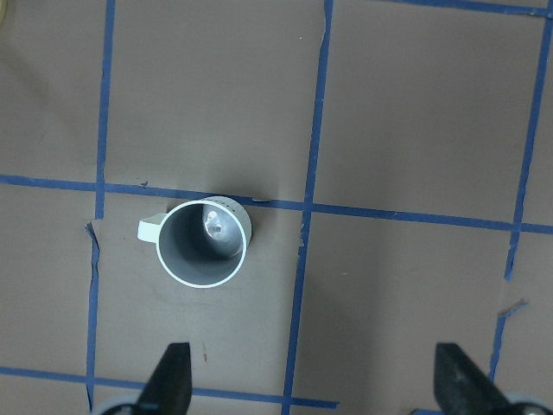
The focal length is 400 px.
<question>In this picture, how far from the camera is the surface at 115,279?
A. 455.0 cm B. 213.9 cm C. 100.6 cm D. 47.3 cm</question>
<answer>D</answer>
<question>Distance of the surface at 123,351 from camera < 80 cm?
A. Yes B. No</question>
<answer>A</answer>
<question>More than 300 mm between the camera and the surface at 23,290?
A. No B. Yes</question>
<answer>B</answer>
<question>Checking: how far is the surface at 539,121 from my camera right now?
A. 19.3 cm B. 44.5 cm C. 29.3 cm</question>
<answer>B</answer>
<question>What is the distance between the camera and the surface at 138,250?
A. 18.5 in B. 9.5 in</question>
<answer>A</answer>
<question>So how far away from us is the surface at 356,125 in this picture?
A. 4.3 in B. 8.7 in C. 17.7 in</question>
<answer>C</answer>
